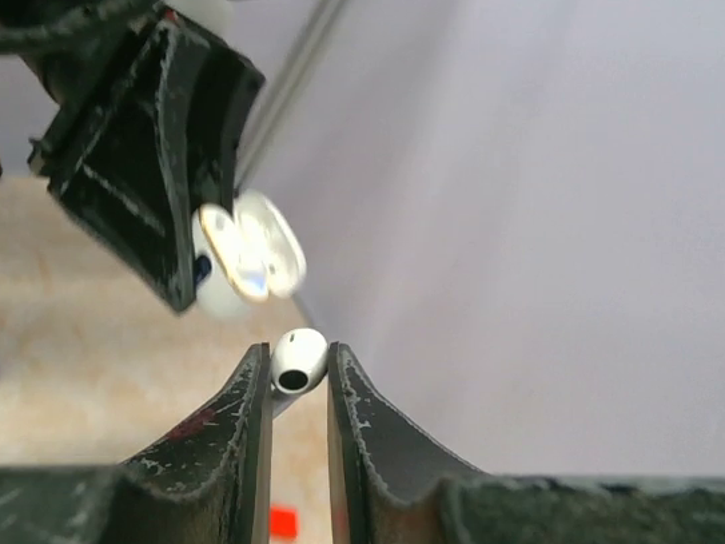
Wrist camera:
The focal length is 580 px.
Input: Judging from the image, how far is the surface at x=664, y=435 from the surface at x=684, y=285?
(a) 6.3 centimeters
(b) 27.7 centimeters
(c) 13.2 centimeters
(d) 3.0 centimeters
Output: (c)
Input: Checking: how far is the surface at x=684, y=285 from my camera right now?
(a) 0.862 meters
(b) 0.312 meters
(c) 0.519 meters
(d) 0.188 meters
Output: (c)
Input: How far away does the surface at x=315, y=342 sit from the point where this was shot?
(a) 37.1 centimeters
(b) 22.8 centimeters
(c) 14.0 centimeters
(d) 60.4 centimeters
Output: (c)
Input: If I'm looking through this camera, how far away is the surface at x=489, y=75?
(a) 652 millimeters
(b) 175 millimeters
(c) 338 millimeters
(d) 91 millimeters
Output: (a)
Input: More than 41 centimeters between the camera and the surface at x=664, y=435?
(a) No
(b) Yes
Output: (b)
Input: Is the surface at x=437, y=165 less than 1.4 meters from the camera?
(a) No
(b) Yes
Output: (b)
